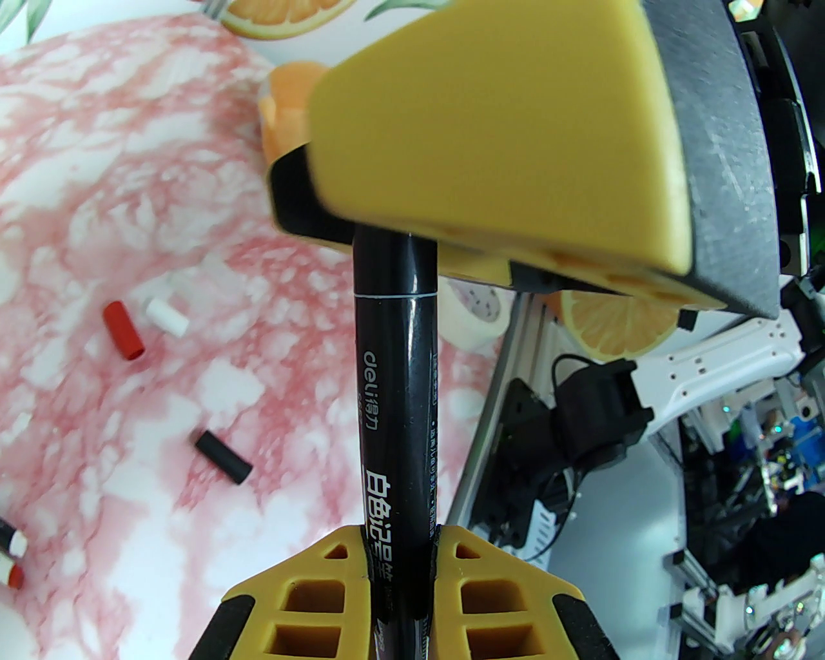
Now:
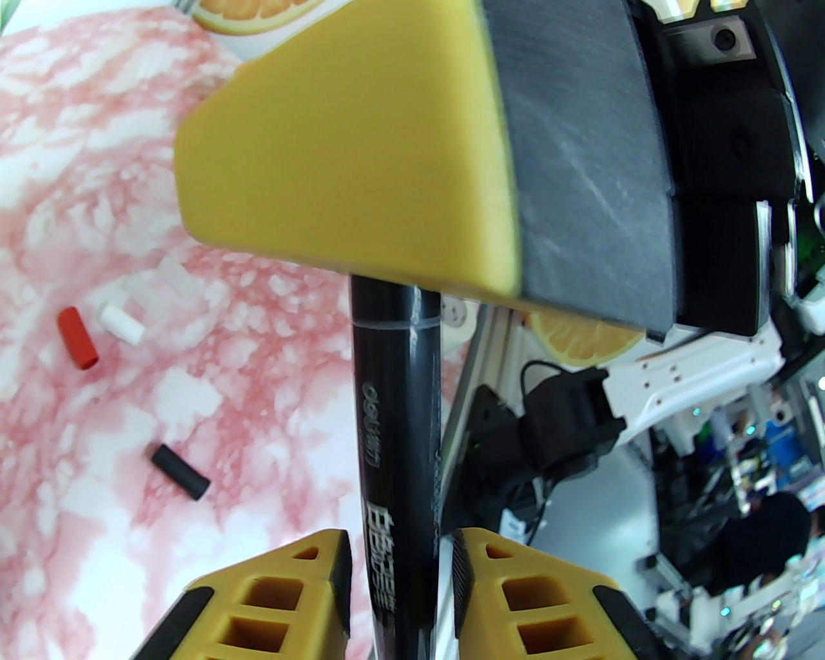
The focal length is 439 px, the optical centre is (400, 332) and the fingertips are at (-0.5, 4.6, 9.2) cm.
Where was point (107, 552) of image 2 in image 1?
[148, 533]
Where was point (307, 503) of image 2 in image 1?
[345, 489]
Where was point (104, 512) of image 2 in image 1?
[147, 496]
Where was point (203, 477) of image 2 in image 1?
[246, 463]
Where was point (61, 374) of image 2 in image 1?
[107, 365]
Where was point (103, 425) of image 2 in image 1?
[148, 413]
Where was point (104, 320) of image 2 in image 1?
[149, 314]
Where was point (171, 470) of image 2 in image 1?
[214, 455]
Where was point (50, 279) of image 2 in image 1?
[94, 275]
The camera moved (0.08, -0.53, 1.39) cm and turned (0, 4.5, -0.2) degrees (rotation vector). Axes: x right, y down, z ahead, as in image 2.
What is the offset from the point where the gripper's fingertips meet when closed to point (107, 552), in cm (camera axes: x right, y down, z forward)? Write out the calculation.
In image 1: (148, 533)
Lens distortion: too large to triangulate
Estimated depth ≈ 16.8 cm
Right of the camera ≈ -15.9 cm
Down from the camera ≈ 11.9 cm
From the fingertips = (right, down, depth) − fingertips = (-15.9, 11.9, 16.8) − (-0.5, 4.6, 9.2) = (-15.4, 7.3, 7.6) cm
Is that point where the fingertips would close? no
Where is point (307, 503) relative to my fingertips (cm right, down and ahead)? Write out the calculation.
In image 1: (345, 489)
Lens distortion: too large to triangulate
Estimated depth ≈ 27.7 cm
Right of the camera ≈ -6.4 cm
Down from the camera ≈ 11.7 cm
From the fingertips = (right, down, depth) − fingertips = (-6.4, 11.7, 27.7) − (-0.5, 4.6, 9.2) = (-5.9, 7.1, 18.5) cm
Is that point where the fingertips would close? no
